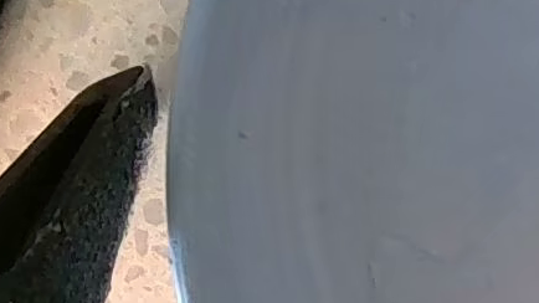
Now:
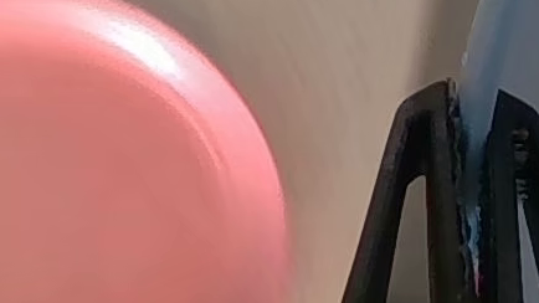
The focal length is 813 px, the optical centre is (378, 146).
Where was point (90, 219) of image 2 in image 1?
out of view
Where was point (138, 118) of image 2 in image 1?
out of view
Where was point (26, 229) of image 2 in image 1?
out of view
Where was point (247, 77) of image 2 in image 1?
out of view
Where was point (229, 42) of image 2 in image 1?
out of view
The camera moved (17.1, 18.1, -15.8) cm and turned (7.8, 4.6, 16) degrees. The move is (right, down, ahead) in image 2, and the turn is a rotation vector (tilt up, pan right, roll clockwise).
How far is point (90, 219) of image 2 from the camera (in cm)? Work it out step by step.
In image 1: out of view, so can't triangulate
Estimated depth ~ 33.5 cm
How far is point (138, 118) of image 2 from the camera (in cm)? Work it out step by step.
In image 1: out of view, so can't triangulate
Estimated depth ~ 33.5 cm
